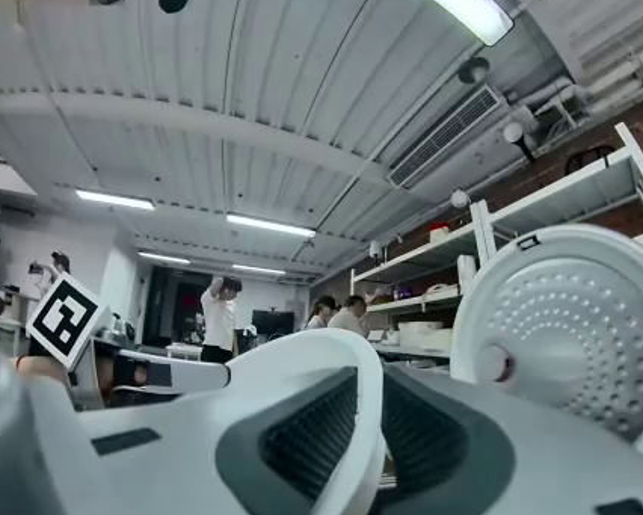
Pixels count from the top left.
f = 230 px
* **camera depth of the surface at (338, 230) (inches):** 156.0
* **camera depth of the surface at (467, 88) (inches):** 49.5
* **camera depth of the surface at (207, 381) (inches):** 7.1
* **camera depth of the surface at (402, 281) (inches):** 110.0
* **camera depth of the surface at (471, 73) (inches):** 34.1
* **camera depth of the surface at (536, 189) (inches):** 50.6
